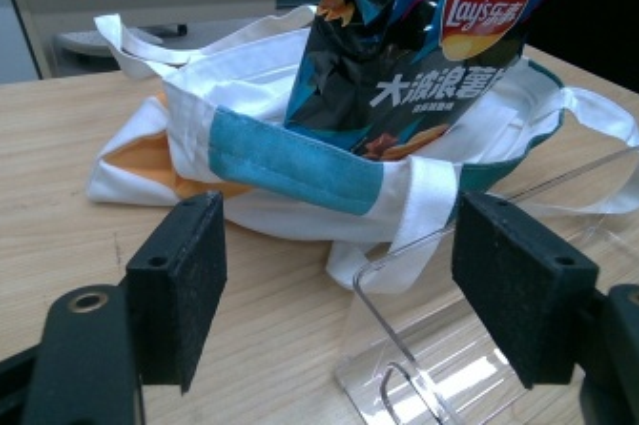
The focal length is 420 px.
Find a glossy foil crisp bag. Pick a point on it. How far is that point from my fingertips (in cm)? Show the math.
Where the fingertips would meet: pixel (333, 224), depth ≈ 11.4 cm
Glossy foil crisp bag: pixel (416, 39), depth ≈ 21.2 cm
Forward = object depth − fingertip depth = 21.2 − 11.4 = 9.8 cm
Right of the fingertips ≈ 5.1 cm
Down from the fingertips ≈ -8.9 cm
Distance = √(forward² + right² + down²) = √(9.8² + 5.1² + (-8.9)²) = 14.2 cm
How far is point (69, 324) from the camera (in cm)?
6.0
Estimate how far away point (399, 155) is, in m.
0.296
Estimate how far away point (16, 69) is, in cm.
120.9
